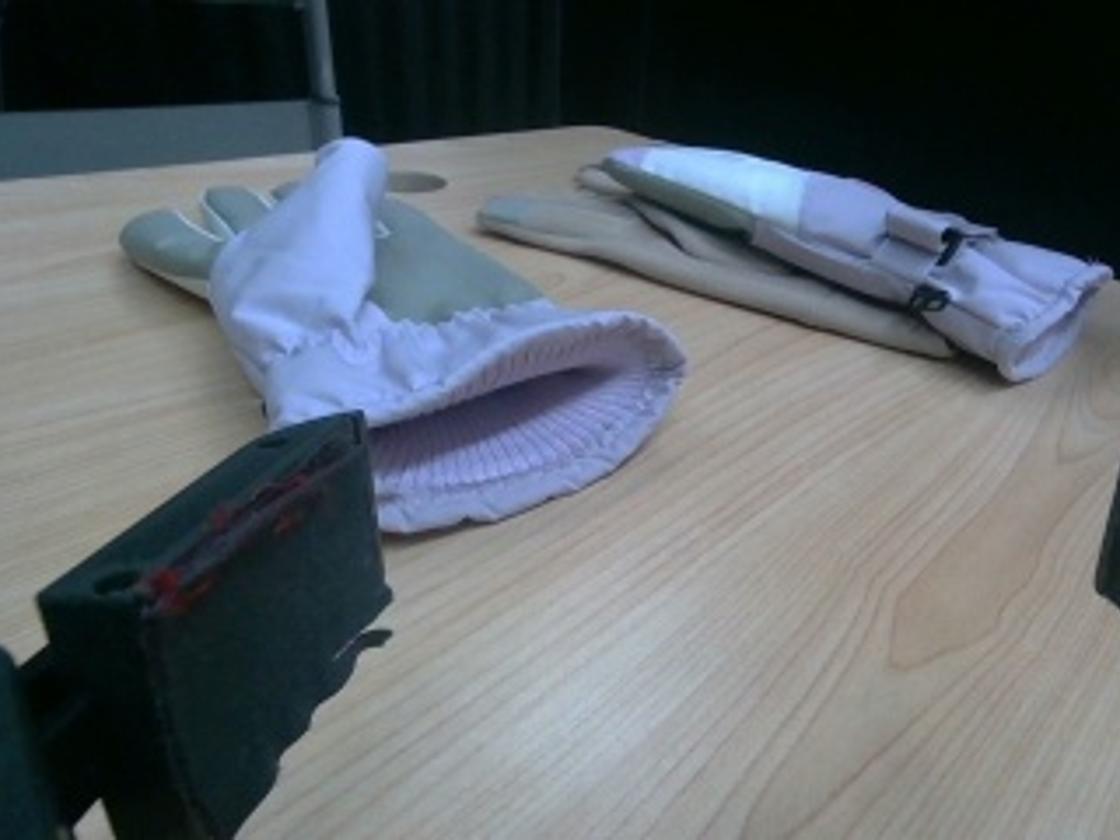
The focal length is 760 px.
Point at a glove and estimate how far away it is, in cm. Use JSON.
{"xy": [995, 288], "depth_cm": 30.0}
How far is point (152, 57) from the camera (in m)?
1.090
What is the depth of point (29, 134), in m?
1.025
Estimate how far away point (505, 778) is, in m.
0.140
